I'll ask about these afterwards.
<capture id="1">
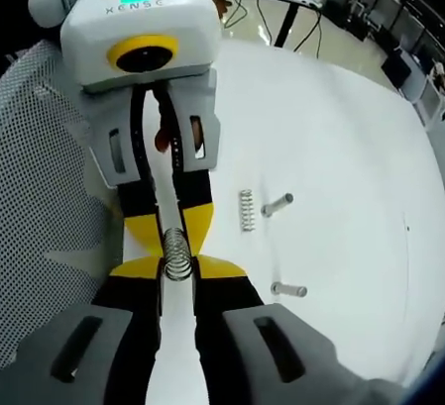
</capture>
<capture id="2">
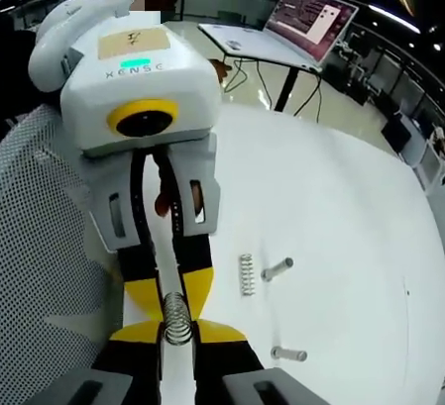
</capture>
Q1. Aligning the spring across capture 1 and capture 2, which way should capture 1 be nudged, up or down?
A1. down

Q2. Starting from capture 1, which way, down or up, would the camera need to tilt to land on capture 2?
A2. up

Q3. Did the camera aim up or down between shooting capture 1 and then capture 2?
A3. up

